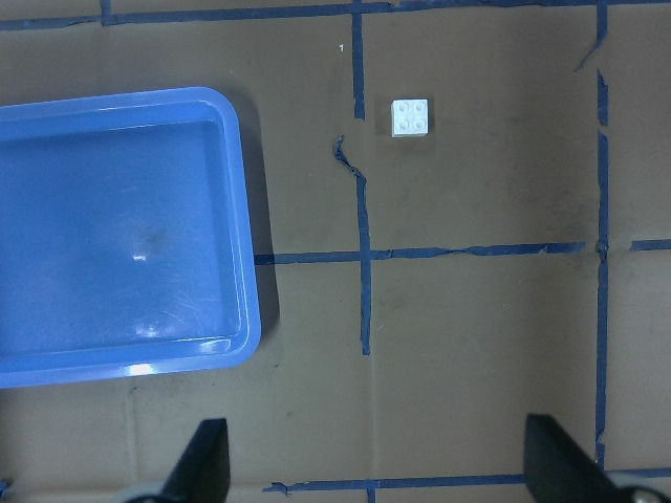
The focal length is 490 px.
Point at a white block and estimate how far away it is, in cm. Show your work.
Location: (409, 112)
Endpoints: (392, 118), (427, 118)
Size in pixels = 427 - 392 = 35 px
Real size ~ 3.2 cm
Depth = focal length * real size / size in pixels = 490 * 3.2 / 35 = 44.8 cm
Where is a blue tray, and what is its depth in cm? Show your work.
Location: (127, 259)
Endpoints: (105, 96), (132, 374)
Size in pixels = sqrt((132 - 105)**2 + (374 - 96)**2) = 279 px
Real size ~ 26.0 cm
Depth = focal length * real size / size in pixels = 490 * 26.0 / 279 = 45.7 cm
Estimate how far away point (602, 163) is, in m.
0.48
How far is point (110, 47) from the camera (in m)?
0.47
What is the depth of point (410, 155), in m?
0.48
